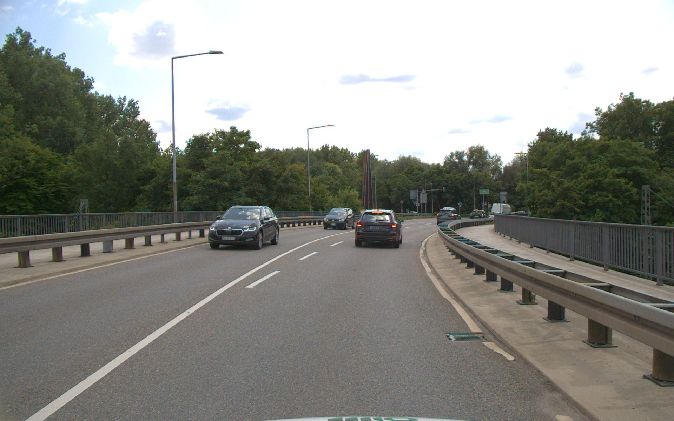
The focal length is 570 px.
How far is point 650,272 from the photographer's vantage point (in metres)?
10.4

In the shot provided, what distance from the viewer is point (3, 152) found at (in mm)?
53586

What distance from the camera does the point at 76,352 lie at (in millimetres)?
5841

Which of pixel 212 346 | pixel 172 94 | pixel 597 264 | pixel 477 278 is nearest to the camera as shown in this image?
pixel 212 346

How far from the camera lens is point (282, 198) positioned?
52219 millimetres

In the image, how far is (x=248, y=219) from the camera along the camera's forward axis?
20.8 metres

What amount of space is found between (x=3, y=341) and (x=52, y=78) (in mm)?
78832

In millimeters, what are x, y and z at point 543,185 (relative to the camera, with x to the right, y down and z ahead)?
(22949, -2376, 64739)

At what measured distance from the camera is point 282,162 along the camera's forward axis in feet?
187

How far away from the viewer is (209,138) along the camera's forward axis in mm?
54743

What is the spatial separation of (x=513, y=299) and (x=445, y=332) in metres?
2.32

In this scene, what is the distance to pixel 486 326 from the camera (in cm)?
767

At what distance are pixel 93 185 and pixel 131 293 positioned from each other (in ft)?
172

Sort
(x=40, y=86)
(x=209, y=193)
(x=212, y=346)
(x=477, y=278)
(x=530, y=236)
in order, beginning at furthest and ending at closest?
1. (x=40, y=86)
2. (x=209, y=193)
3. (x=530, y=236)
4. (x=477, y=278)
5. (x=212, y=346)

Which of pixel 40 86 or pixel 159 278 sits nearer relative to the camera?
pixel 159 278

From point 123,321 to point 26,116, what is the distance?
78.2m

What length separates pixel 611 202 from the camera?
5800 cm

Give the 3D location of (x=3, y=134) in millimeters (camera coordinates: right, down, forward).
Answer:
(-31021, -6332, 51842)

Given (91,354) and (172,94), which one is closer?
(91,354)

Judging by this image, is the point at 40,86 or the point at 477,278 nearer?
the point at 477,278

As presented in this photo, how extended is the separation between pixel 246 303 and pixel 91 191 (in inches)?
2106

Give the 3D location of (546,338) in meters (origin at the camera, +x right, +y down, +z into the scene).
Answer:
(2.32, 1.42, 6.45)

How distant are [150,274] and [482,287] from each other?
7091mm
